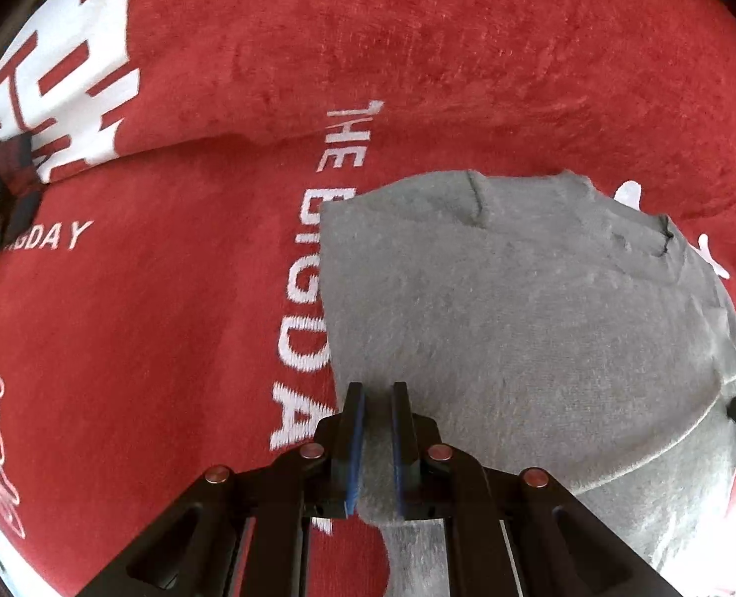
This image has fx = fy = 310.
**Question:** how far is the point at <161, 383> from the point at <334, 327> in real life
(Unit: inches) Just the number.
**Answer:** 4.3

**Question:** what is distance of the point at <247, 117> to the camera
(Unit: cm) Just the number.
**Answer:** 15.5

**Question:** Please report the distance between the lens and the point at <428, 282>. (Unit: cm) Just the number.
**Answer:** 14.4

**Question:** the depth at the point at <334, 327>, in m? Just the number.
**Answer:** 0.138

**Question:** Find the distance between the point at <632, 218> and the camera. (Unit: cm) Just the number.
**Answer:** 19.3

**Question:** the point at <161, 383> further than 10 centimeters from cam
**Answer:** yep

